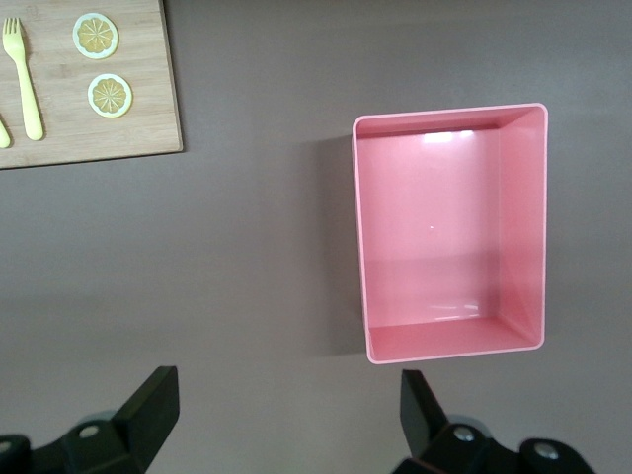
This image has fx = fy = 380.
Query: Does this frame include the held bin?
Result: no
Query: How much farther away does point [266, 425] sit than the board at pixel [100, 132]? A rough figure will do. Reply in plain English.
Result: The camera's distance to point [266, 425] is greater than its distance to the board at pixel [100, 132] by 4 in.
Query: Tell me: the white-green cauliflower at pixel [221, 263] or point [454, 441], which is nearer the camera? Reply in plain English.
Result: I don't see the white-green cauliflower anywhere in the frame.
